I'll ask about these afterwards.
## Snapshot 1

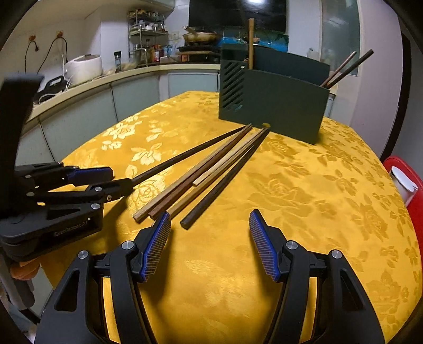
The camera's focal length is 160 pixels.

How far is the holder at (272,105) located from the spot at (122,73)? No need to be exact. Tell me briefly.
Looks like 84 centimeters.
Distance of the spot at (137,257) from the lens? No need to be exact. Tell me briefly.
Estimated at 7 centimeters.
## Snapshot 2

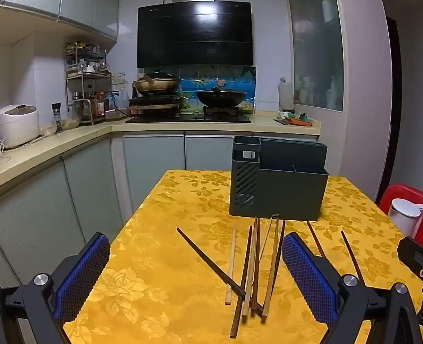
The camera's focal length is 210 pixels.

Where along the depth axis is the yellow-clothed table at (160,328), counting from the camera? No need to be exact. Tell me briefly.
I'd estimate 21 centimeters.
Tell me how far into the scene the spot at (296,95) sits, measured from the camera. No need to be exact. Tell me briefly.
146 centimeters from the camera.
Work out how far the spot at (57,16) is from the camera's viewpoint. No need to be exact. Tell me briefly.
That's 69 centimeters.
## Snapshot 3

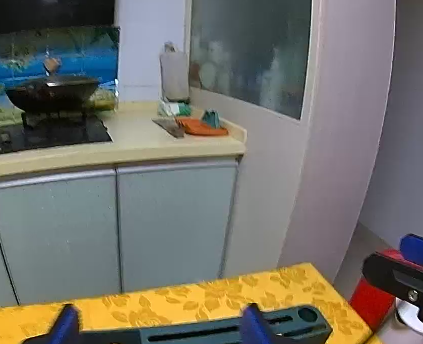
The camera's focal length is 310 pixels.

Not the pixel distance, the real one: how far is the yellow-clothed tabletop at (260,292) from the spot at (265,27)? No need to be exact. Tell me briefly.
Roughly 71 centimeters.
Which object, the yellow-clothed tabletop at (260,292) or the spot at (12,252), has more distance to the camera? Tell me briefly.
The spot at (12,252) lies farther out.
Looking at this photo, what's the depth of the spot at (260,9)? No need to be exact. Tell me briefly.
Estimated at 83 centimeters.
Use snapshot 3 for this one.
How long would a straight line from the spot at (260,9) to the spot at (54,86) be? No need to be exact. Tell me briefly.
My estimate is 64 centimeters.
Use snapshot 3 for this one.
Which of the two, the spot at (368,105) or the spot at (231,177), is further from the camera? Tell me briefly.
The spot at (231,177), it's more distant.
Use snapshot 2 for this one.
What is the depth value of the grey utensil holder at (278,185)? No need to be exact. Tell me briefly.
It's 43 centimeters away.
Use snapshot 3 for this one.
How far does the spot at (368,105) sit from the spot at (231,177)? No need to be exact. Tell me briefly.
Close to 48 centimeters.
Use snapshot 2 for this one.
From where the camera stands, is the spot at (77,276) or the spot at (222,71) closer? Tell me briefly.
Should be the spot at (77,276).
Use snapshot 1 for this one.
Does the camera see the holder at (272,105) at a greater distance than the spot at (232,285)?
Yep.
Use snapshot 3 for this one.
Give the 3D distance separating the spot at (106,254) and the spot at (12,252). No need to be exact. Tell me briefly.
They're about 30 centimeters apart.
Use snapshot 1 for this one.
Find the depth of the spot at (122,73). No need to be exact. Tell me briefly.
Estimated at 68 centimeters.
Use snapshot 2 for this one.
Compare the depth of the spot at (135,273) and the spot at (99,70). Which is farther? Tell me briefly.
The spot at (99,70) is more distant.
